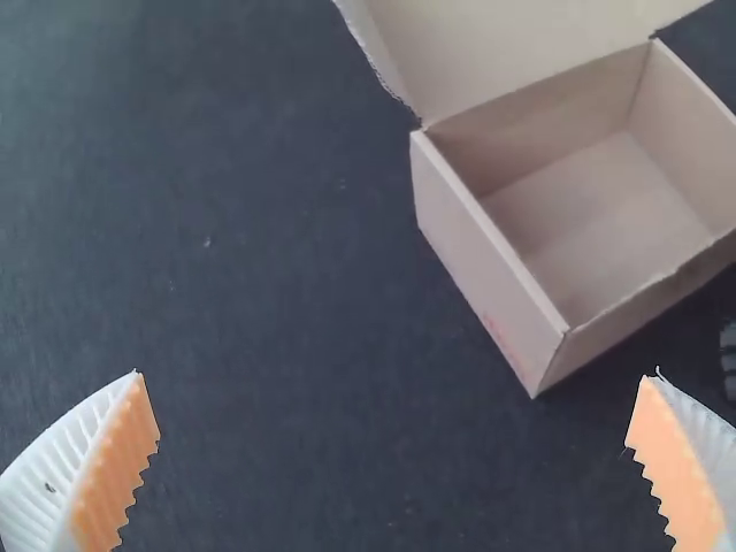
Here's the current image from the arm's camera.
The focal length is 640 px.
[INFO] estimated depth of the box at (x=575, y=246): 374 mm
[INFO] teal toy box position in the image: Not in this picture
